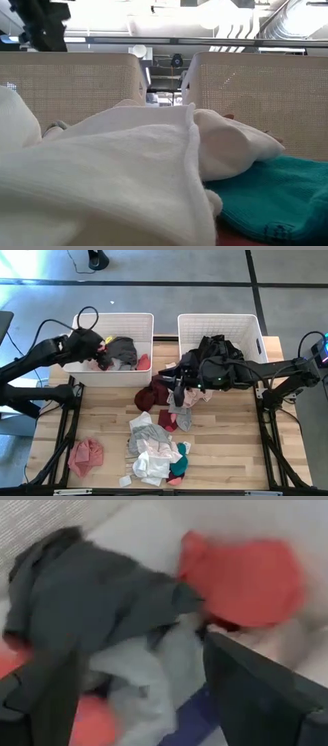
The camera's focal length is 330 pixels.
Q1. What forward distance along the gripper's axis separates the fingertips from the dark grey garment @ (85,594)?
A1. 6.2 inches

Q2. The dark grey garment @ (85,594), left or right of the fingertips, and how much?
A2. left 1.4 inches

